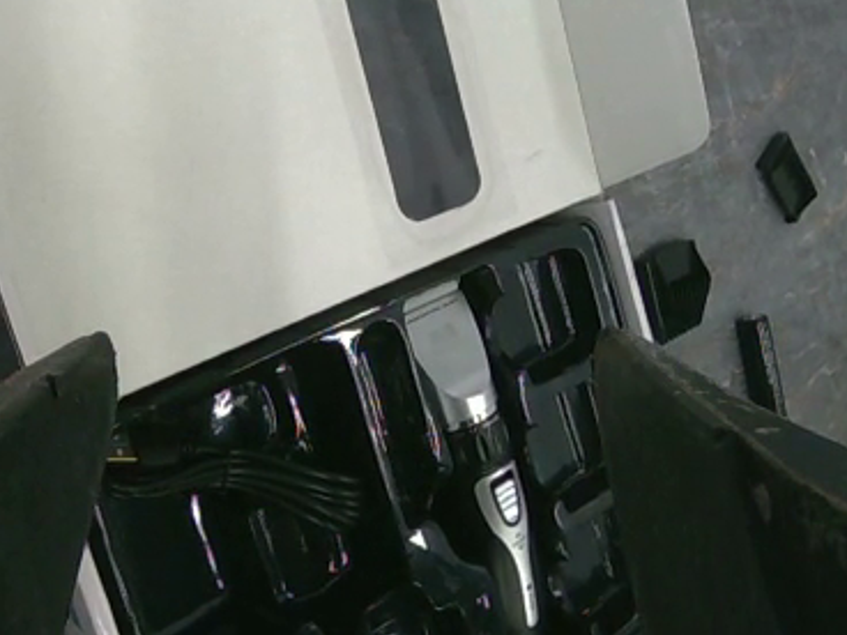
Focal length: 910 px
Suppose the image is cut in two down the middle and only the right piece is saved. Is the open lid located at x=192, y=24 in the saved piece? Format: JSON
=> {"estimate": "no"}
If this photo were flipped horizontally, left to right, would the silver-and-black clipper located at x=482, y=419 be on the right or left side of the open lid located at x=192, y=24? Format: JSON
=> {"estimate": "left"}
Sweeping your gaze up the frame from its lower edge, which would you notice first, the open lid located at x=192, y=24 or the silver-and-black clipper located at x=482, y=419? Format: JSON
=> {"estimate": "the silver-and-black clipper"}
